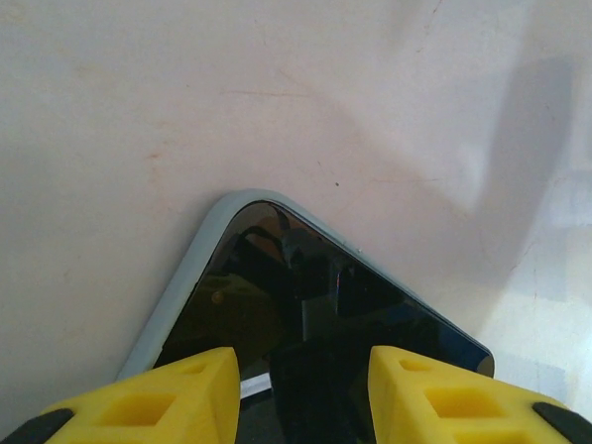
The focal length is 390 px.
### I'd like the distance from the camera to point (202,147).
10 cm.

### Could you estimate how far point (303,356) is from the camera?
11 cm.

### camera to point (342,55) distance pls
13 cm.

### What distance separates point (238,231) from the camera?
10 cm.

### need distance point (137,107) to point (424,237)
12 cm.

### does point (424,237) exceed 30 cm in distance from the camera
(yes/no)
No.

